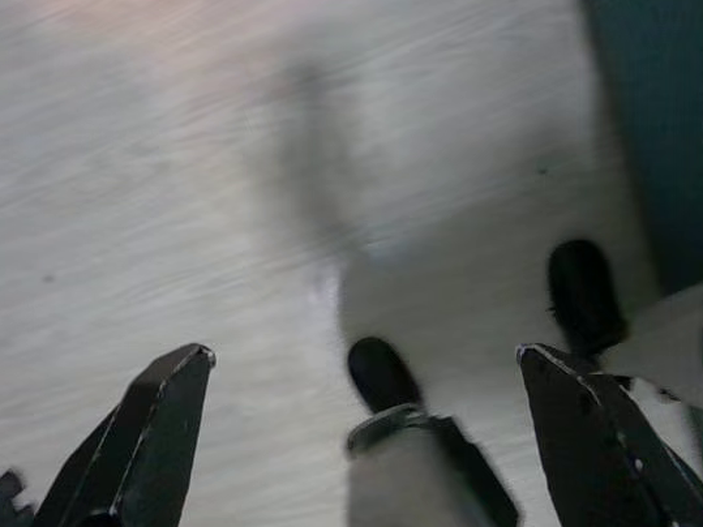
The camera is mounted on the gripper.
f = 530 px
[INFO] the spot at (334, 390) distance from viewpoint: 0.684 m
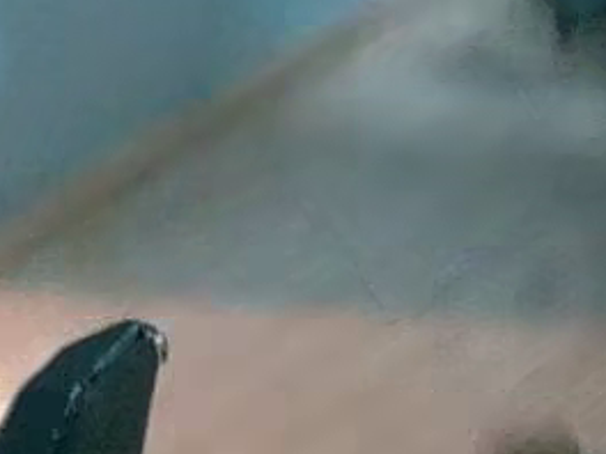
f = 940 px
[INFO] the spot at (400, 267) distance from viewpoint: 0.597 m
